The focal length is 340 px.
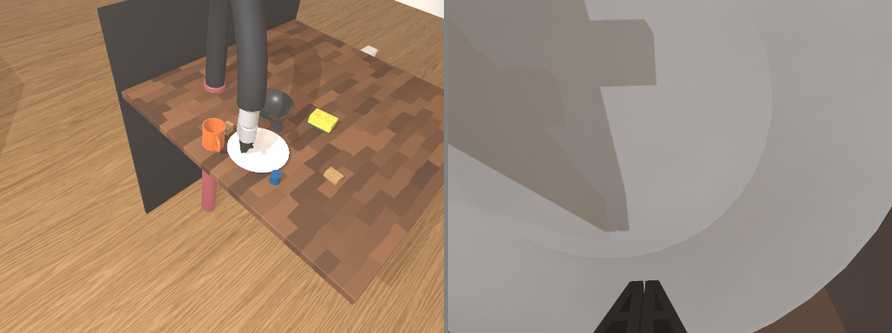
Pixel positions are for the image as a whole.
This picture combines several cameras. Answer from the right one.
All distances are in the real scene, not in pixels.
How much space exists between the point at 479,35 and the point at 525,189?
53 mm

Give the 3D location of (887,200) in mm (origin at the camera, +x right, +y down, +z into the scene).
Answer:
(73, 11, 112)

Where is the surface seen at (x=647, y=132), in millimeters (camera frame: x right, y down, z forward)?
(-8, -12, 117)

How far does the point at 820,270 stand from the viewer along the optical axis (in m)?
0.125

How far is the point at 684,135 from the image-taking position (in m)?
0.118

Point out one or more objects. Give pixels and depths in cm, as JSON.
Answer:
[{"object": "plate", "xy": [659, 141], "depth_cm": 11.9}]

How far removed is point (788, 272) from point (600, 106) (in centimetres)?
9.3

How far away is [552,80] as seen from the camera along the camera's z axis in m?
0.110

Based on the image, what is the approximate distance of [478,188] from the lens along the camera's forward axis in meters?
0.125

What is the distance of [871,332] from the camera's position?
164 millimetres

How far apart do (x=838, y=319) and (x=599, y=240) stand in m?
0.120

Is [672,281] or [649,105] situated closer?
[649,105]

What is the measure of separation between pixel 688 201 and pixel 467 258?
0.086m

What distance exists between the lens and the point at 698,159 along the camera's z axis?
0.121 meters

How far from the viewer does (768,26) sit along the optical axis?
102 millimetres

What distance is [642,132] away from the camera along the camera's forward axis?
0.117 meters
